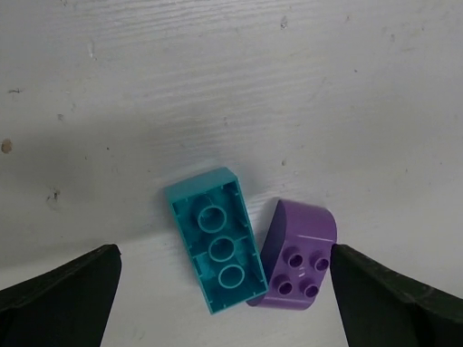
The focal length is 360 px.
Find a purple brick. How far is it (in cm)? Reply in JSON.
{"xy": [301, 237], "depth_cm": 18.0}
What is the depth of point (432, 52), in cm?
18.4
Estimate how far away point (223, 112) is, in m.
0.164
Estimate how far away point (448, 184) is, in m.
0.220
